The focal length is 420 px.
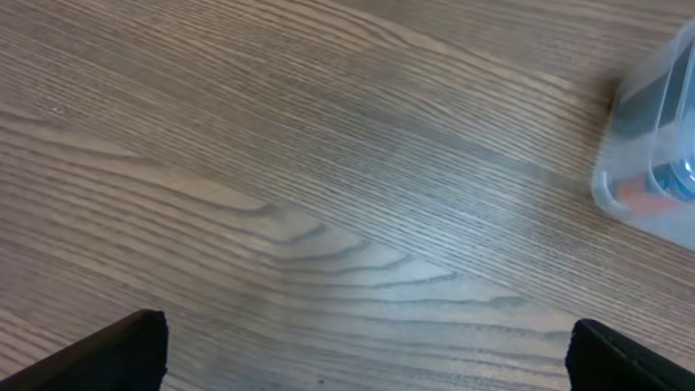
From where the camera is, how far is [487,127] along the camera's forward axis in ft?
0.983

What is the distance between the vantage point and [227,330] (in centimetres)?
27.1

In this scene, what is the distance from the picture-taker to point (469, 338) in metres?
0.271

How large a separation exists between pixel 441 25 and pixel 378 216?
0.156 metres

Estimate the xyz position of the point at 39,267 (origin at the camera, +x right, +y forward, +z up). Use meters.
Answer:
(-0.197, 0.278, -0.046)

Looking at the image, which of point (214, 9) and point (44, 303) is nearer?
point (44, 303)

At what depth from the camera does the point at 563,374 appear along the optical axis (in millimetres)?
267

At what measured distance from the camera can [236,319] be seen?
272 millimetres

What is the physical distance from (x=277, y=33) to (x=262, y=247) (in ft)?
0.520

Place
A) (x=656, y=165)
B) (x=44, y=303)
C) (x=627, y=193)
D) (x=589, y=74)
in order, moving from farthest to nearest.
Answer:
(x=589, y=74)
(x=44, y=303)
(x=627, y=193)
(x=656, y=165)

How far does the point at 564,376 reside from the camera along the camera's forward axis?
0.874ft

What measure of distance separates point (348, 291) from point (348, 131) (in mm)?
110

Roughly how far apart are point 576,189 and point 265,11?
263 millimetres

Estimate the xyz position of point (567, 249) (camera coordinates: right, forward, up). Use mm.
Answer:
(152, 283, -37)

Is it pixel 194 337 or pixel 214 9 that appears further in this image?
pixel 214 9

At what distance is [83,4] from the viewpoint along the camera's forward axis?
1.035 feet

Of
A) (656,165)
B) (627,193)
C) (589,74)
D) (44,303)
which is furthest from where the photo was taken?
(589,74)

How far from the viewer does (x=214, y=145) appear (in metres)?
0.295

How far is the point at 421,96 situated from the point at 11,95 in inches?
11.36

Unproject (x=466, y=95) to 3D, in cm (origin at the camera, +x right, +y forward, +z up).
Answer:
(8.8, 30.4, 7.4)

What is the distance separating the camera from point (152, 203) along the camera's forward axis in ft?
0.939

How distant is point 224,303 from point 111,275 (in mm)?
75
